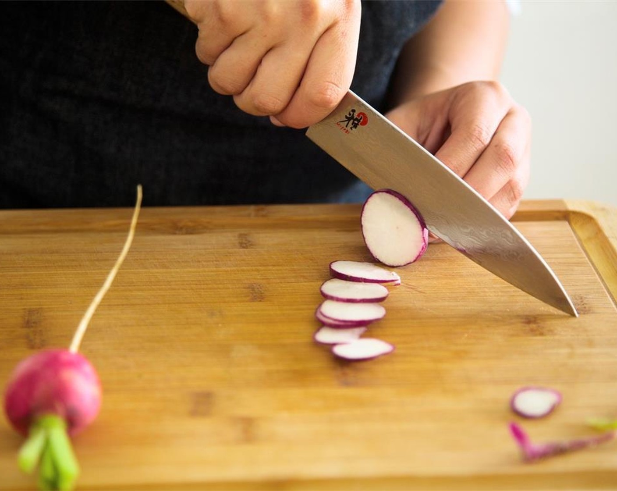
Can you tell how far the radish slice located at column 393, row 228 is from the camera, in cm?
67.7 centimetres
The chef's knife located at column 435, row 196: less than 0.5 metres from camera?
no
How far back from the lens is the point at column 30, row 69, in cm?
77.2 centimetres
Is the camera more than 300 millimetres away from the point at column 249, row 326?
yes
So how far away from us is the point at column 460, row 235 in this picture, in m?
0.663 metres
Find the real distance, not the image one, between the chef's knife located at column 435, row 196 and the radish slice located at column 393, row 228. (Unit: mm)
37 millimetres
